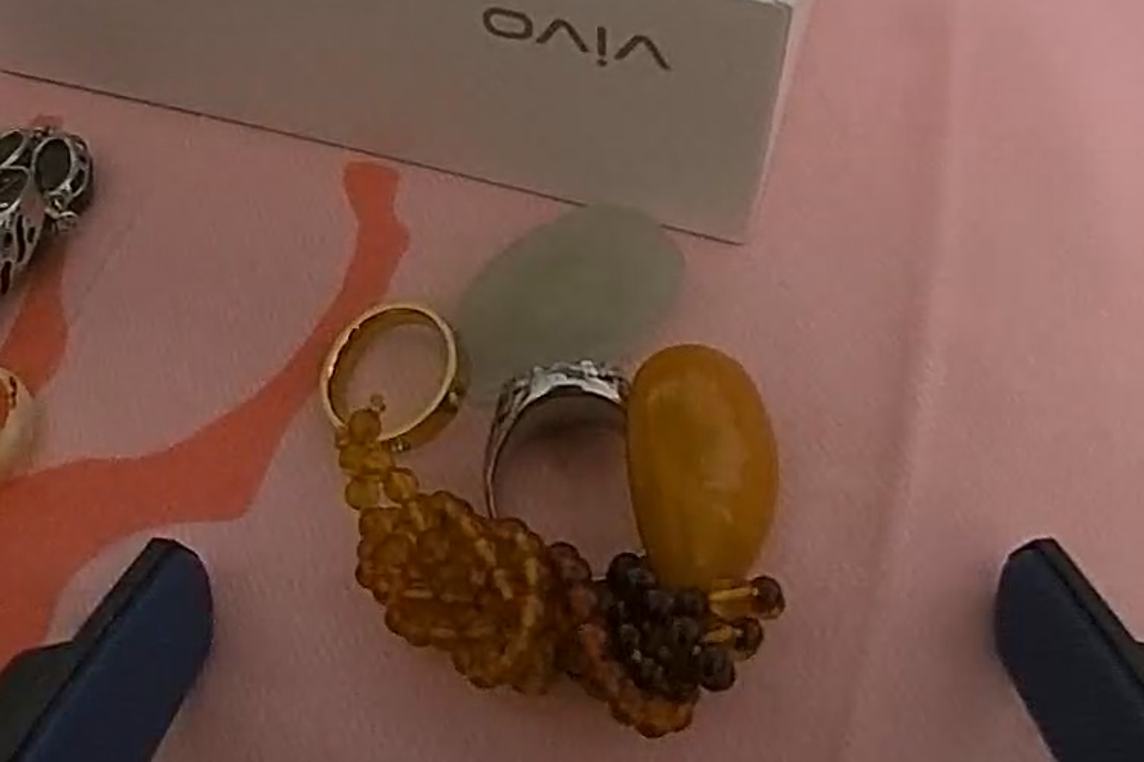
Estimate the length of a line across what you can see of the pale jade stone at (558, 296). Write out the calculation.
Real size ≈ 3.5 cm
Edge pixels: (458, 330), (681, 256)
Apparent size = √((681 − 458)² + (330 − 256)²) = 235 px
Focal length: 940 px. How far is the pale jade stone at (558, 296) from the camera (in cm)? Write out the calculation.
Depth = focal length × real size / apparent size = 940 × 3.5 / 235 = 14.0 cm
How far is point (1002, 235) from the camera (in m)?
0.146
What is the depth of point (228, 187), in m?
0.154
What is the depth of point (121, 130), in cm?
16.3
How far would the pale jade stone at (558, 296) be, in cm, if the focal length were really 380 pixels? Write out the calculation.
Depth = focal length × real size / apparent size = 380 × 3.5 / 235 = 5.7 cm
